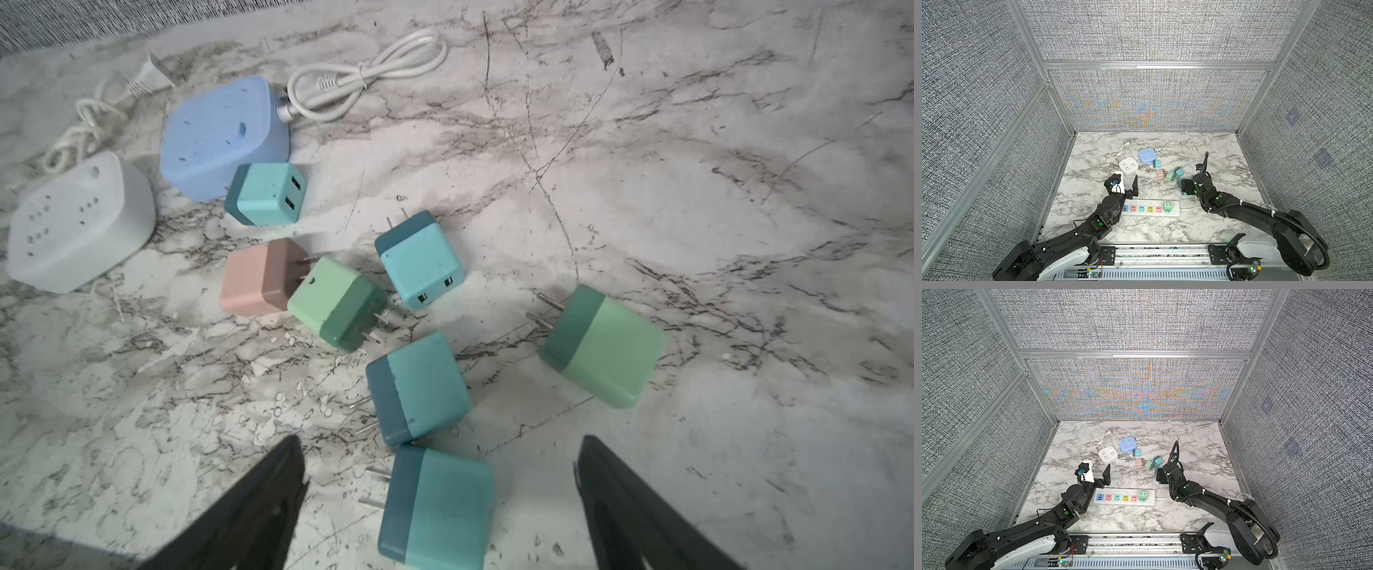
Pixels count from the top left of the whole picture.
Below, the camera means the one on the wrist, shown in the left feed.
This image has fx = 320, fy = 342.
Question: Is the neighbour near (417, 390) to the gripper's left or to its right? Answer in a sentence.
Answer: The neighbour near (417, 390) lies to the gripper's left.

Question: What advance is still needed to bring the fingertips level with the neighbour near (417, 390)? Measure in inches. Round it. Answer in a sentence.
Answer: The neighbour near (417, 390) lies ahead of the gripper tips, along the gripper axis, by 2 inches.

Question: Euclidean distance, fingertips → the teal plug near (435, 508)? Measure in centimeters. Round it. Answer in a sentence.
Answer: The straight-line distance between the gripper tips and the teal plug near (435, 508) is 6 centimeters.

